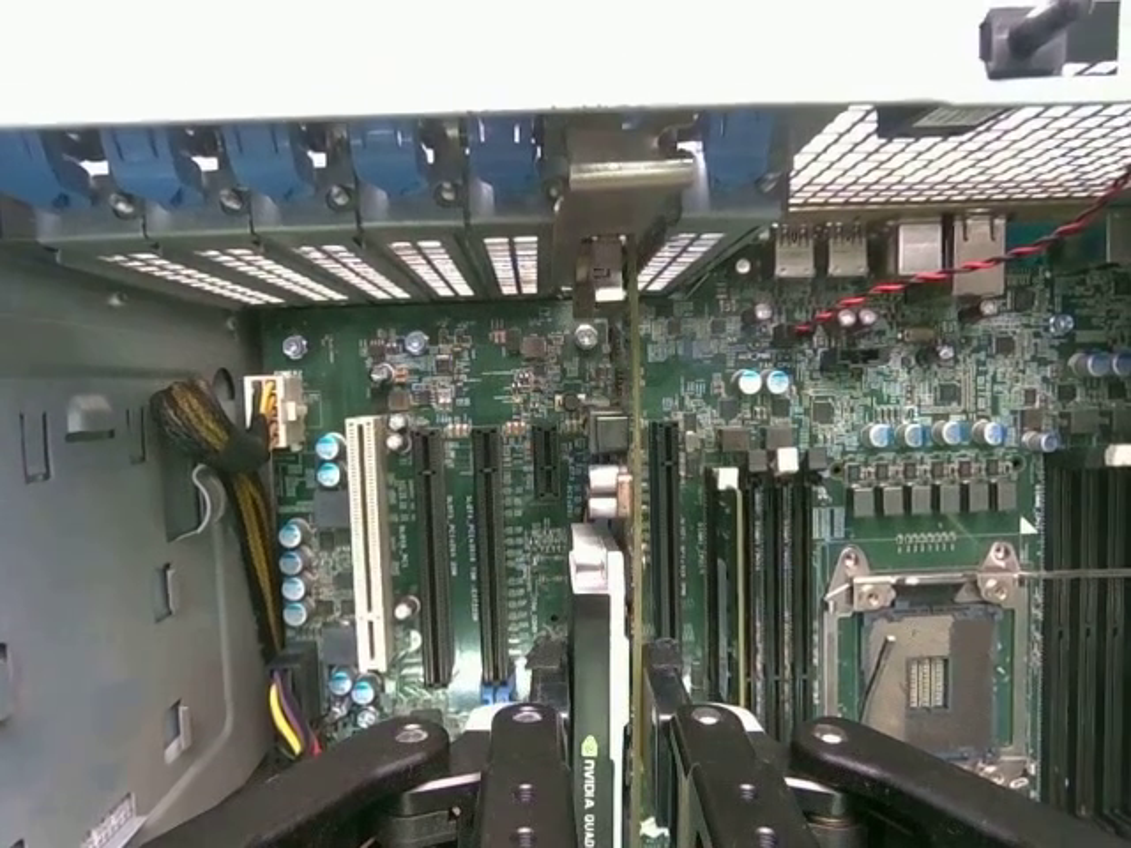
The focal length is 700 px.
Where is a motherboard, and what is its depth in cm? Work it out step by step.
Location: (857, 546)
Edge pixels: (279, 539), (1106, 521)
Size in pixels = √((1106 - 279)² + (539 - 521)²) = 827 px
True size ≈ 29.4 cm
Depth = focal length × true size / size in pixels = 700 × 29.4 / 827 = 24.9 cm
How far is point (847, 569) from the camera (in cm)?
25.0
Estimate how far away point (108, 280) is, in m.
0.163
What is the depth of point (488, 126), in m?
0.117
